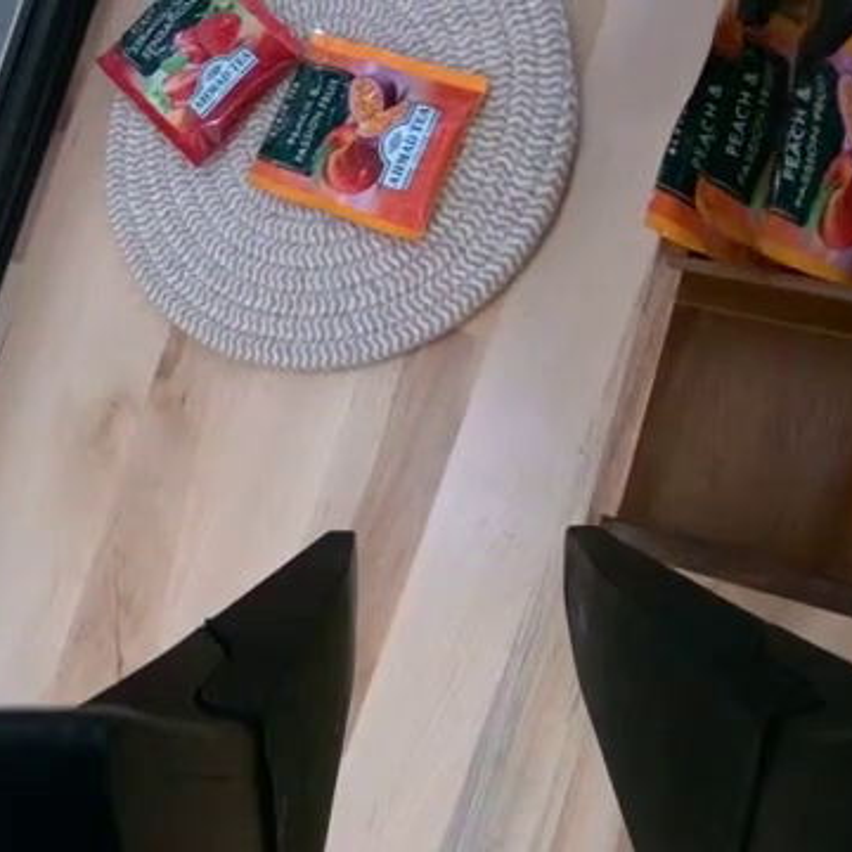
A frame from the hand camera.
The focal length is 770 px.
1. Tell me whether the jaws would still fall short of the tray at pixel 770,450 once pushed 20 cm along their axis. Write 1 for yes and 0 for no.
0
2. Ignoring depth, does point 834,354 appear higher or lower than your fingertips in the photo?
In the photo, point 834,354 appears higher than the fingertips.
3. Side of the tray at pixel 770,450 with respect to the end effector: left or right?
My answer: right.
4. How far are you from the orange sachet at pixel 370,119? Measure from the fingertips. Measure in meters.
About 0.224 m from the orange sachet at pixel 370,119.
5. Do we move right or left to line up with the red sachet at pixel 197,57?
Confirmed: left.
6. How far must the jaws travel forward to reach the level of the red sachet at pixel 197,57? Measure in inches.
The red sachet at pixel 197,57 is 9.7 in ahead.
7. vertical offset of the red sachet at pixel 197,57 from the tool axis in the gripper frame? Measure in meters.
For the arm to point straight at the red sachet at pixel 197,57, its up/down shift in the gripper's frame is 0.093 m up.
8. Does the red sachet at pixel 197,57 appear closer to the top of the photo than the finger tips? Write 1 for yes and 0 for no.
1.
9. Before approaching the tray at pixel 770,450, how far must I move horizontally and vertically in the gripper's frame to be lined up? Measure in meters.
The alignment correction needed for the tray at pixel 770,450 in gripper coordinates is 0.109 m right and 0.033 m down.
